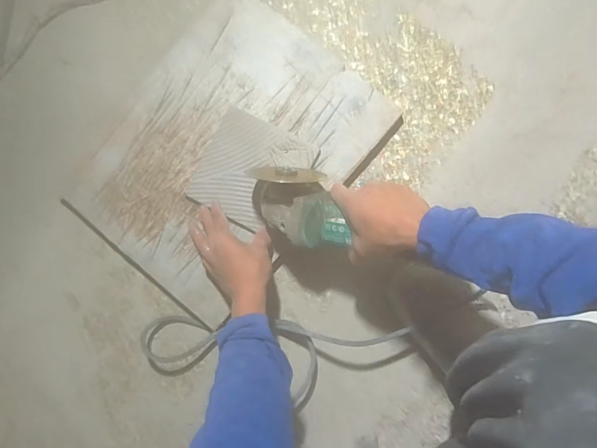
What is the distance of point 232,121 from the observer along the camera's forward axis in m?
0.596

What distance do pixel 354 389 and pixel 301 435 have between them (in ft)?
0.335

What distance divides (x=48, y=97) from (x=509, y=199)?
28.97 inches

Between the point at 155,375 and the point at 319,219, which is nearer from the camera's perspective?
the point at 319,219

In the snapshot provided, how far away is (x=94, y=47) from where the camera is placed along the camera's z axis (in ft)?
2.144

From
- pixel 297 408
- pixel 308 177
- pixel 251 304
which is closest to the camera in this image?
pixel 251 304

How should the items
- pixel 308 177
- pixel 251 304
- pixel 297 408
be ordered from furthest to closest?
pixel 297 408
pixel 308 177
pixel 251 304

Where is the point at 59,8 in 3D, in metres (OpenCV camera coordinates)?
(-0.397, -0.357, 0.654)

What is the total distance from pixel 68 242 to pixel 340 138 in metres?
0.457

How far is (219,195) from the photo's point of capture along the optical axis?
58.5 cm

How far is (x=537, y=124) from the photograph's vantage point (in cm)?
58.6

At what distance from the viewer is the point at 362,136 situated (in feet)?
1.902

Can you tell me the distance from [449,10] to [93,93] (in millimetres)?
566

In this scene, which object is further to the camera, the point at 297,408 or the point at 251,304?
the point at 297,408

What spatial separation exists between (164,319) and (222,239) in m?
0.195

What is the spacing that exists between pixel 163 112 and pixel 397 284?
1.405 ft

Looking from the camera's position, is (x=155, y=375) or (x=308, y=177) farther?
(x=155, y=375)

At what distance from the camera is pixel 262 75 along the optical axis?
1.950 feet

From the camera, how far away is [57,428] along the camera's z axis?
0.615 m

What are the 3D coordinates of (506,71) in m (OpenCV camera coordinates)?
(0.299, -0.220, 0.589)

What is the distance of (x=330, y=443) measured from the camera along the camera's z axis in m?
0.576

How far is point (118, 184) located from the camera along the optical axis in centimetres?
60.5

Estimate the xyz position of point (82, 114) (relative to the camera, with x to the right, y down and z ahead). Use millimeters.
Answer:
(-348, -176, 634)
